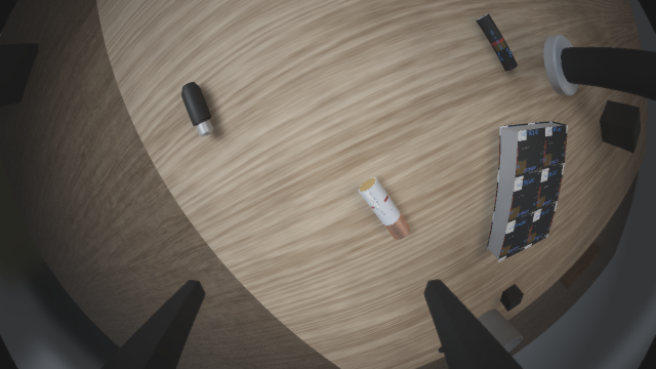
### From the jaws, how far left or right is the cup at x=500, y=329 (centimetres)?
33.8 centimetres right

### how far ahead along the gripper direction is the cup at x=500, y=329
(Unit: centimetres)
approx. 8.4 centimetres

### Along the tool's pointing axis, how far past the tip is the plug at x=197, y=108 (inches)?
approx. 4.6 inches

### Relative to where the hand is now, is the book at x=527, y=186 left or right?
right

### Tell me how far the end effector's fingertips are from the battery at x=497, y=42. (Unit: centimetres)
approx. 27.8 centimetres

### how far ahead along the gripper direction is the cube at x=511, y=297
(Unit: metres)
approx. 0.119 metres

